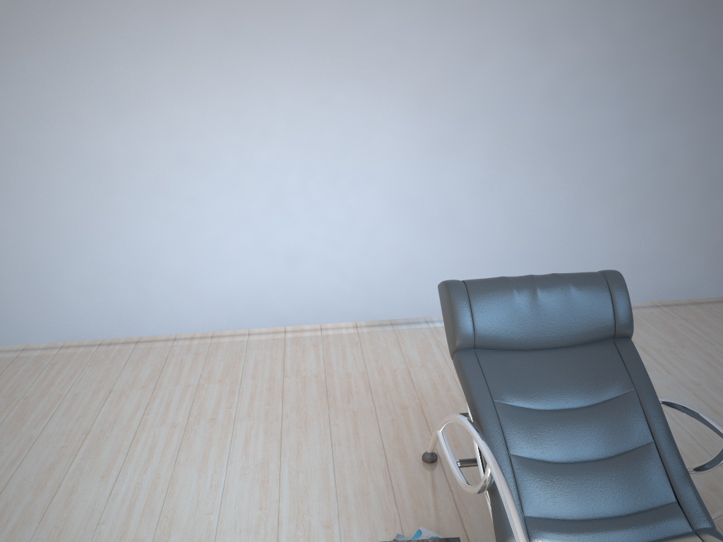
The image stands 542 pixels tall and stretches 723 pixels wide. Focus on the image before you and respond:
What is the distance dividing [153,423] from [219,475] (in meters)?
0.64

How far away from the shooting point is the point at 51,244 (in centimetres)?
398

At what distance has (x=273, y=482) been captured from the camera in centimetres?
283

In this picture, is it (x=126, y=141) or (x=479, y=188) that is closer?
(x=126, y=141)

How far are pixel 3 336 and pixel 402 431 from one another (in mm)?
2788

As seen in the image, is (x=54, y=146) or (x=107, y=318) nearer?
(x=54, y=146)

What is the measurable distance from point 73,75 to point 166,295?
1.45 m

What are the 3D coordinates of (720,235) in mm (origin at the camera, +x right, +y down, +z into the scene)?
(2538, -252, 4427)

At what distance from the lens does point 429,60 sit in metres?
3.84

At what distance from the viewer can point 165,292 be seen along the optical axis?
416cm

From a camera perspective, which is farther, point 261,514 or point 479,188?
point 479,188

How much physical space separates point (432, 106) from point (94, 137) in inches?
81.9

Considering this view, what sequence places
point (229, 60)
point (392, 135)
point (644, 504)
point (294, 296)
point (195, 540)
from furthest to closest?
point (294, 296)
point (392, 135)
point (229, 60)
point (195, 540)
point (644, 504)

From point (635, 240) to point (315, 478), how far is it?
2.86m

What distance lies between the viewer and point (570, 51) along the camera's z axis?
390cm

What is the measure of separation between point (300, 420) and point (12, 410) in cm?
163

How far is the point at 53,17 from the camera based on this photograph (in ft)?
11.7

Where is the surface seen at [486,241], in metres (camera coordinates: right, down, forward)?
(0.85, -0.20, 4.27)

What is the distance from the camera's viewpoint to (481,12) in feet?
12.4

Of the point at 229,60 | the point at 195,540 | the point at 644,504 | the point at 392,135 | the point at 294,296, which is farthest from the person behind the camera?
the point at 294,296

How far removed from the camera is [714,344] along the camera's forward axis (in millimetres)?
3975

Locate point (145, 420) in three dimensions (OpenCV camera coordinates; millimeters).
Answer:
(-1154, 800, 3338)

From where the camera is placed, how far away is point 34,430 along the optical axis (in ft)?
10.8
